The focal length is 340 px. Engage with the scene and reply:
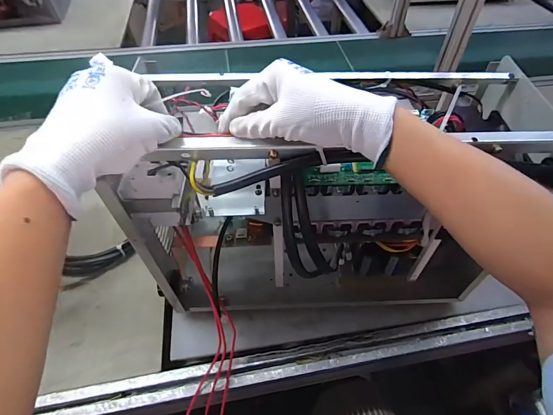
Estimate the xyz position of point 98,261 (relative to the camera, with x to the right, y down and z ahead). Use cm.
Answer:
(-29.9, 9.2, 58.7)

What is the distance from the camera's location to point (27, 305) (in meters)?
0.212

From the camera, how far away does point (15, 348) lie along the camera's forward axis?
0.205 meters

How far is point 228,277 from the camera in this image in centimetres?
62.4

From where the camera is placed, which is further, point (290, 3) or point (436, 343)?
point (290, 3)

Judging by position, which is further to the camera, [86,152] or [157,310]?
[157,310]

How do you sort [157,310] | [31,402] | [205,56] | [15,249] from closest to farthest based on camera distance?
[15,249], [31,402], [157,310], [205,56]

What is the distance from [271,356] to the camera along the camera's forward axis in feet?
1.633

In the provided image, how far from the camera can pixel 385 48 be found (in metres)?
1.156

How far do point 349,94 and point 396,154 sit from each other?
0.061m

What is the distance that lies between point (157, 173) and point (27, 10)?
4.633 feet

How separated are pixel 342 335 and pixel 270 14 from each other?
123.6 cm

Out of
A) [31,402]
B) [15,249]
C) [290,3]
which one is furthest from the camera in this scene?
[290,3]

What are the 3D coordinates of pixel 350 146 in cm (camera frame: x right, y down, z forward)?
(6.4, -5.1, 28.2)

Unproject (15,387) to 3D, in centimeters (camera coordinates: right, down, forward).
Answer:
(-15.4, 10.8, 20.7)

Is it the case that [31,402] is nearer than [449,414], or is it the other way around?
[31,402]

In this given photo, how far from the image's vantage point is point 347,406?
1.983 ft

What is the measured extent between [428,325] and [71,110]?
52.5 centimetres

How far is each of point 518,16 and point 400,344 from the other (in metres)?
1.533

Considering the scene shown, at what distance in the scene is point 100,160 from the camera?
9.45 inches

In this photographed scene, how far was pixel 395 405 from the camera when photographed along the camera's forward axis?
125.2 cm

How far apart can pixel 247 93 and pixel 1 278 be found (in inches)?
8.53

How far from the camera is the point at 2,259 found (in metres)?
0.204
